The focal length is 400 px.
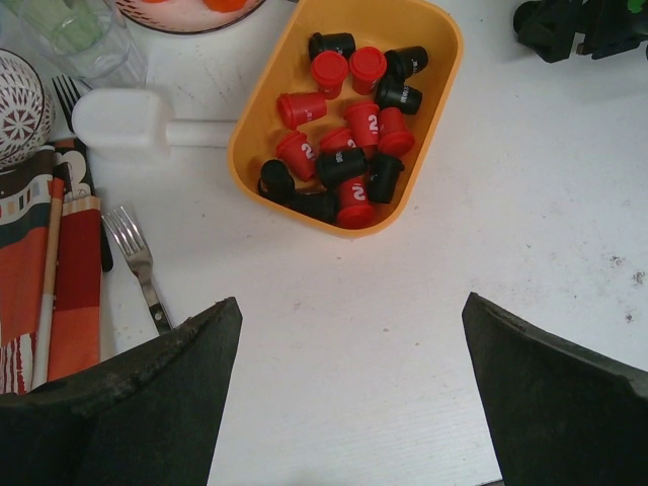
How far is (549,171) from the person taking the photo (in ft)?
1.34

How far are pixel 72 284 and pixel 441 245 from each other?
1.152 feet

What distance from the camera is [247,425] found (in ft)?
1.17

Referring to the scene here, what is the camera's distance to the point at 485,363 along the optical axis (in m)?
0.12

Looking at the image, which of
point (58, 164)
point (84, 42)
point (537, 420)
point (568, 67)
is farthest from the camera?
point (568, 67)

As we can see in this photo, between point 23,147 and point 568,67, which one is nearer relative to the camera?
point 23,147

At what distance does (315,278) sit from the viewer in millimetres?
385

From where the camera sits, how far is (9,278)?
0.36 meters

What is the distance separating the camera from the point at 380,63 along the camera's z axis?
1.252 ft

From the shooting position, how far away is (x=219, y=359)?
0.13 metres

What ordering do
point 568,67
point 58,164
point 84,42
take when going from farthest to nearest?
point 568,67
point 58,164
point 84,42

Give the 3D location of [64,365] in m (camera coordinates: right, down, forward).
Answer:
(-0.227, 0.105, 0.342)

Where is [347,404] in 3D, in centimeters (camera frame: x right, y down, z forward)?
(2.2, 14.6, 36.2)

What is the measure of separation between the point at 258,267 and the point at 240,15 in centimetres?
27.8

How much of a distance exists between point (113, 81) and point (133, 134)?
0.221ft

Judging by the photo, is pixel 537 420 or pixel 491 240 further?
pixel 491 240

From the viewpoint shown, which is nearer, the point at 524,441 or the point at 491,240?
the point at 524,441

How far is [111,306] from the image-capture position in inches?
14.89

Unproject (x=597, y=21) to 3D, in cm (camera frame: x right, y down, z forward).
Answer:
(23.7, -19.3, 34.0)

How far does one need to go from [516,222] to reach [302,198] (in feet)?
0.71

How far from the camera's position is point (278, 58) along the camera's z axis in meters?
0.36

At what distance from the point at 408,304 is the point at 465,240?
8.6 cm
